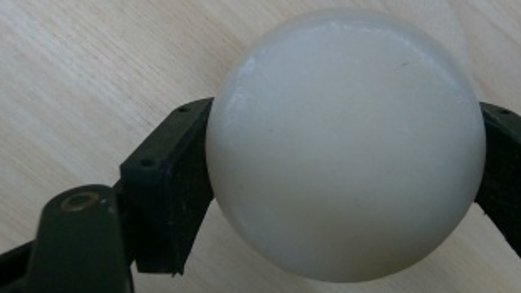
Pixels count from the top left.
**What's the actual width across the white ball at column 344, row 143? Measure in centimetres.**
Maybe 6 cm.

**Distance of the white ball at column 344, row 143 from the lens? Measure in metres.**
It's about 0.08 m away.

